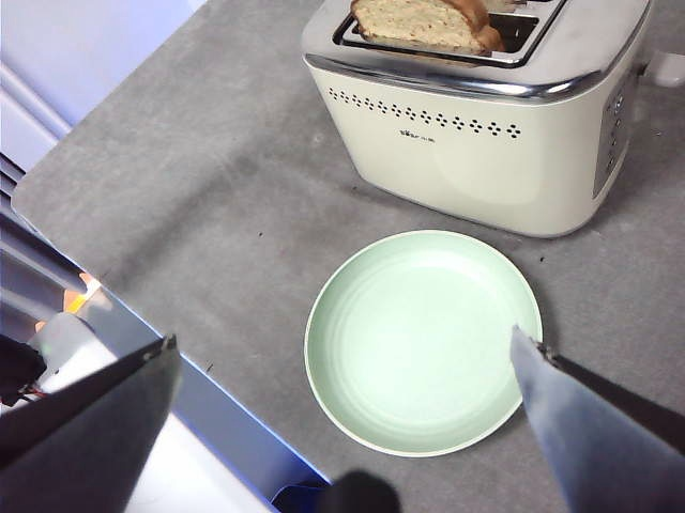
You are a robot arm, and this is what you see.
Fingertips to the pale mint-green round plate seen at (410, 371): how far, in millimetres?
About 290 mm

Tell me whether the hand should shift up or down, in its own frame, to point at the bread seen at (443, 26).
Up

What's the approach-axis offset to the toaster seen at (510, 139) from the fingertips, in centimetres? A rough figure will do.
About 22 cm

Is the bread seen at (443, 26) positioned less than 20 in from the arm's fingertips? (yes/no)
Yes

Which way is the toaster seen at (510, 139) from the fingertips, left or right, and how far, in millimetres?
110 mm right

